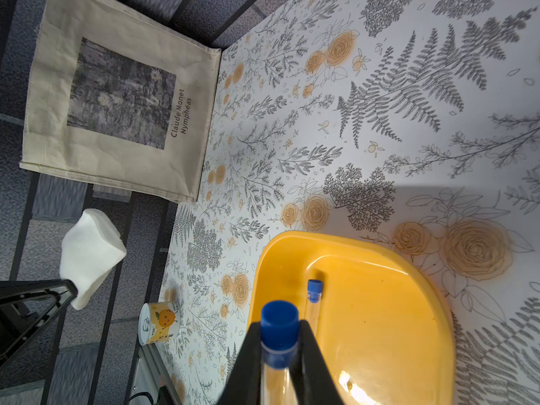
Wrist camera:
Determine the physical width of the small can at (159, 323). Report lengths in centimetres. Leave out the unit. 9
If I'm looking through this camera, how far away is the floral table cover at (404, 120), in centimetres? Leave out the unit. 21
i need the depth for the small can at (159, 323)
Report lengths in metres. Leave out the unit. 0.46
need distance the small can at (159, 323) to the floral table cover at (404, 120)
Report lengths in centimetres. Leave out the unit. 52
